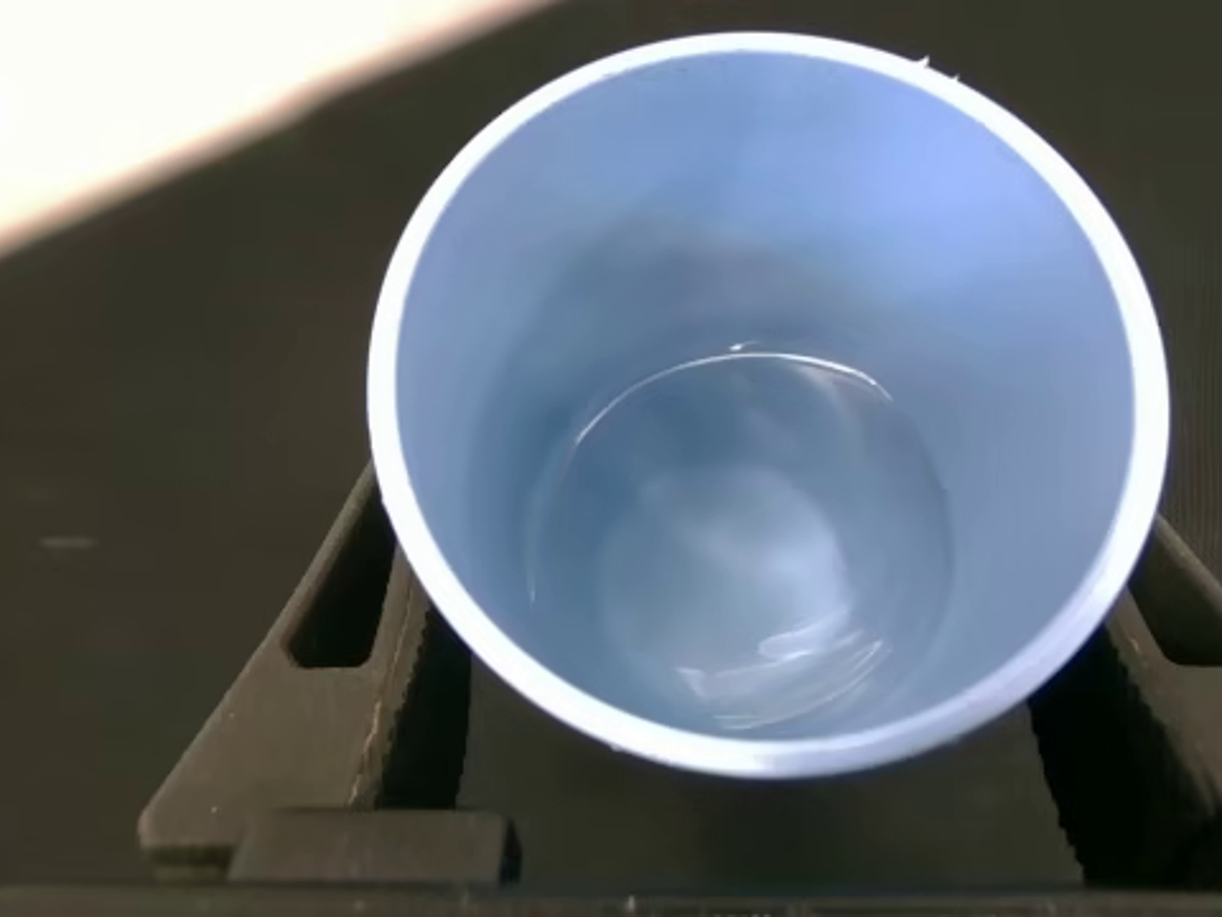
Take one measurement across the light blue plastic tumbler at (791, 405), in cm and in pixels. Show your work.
True size ≈ 7.2 cm
Endpoints: (370, 405), (1167, 405)
Apparent size = 1167 - 370 = 797 px
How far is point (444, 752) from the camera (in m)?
0.087
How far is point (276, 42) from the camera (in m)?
0.294
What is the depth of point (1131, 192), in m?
0.242
